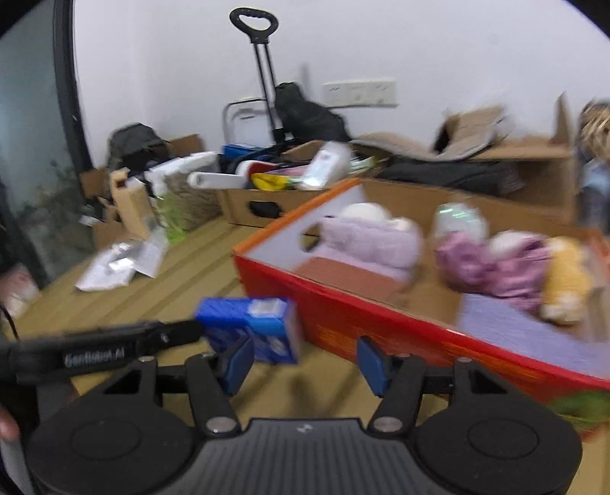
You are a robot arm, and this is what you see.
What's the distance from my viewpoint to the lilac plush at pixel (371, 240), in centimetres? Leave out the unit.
25.8
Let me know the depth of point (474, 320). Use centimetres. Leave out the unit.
18.4
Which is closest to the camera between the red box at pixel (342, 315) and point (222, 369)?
point (222, 369)
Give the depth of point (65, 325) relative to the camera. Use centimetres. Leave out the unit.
29.8
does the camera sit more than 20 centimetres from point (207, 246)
Yes
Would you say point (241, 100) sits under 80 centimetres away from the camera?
No
